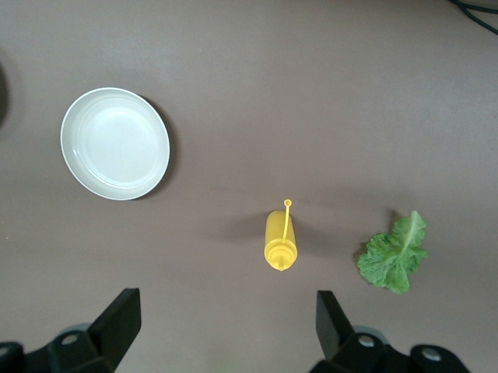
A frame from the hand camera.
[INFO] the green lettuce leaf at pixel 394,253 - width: 10 cm
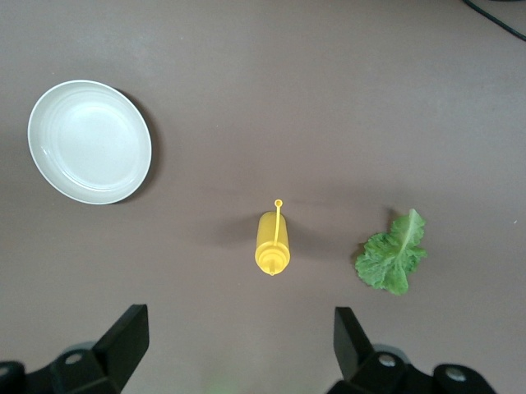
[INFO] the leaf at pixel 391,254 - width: 10 cm
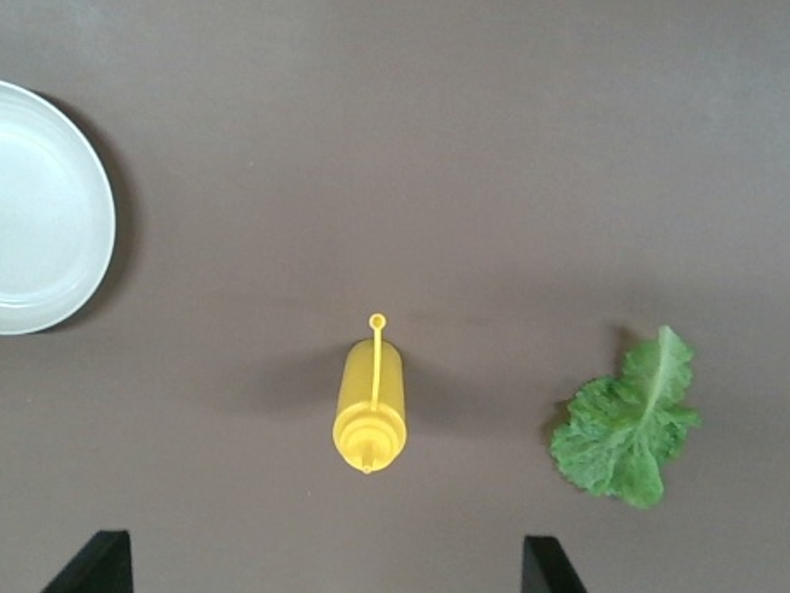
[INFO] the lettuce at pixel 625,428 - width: 10 cm
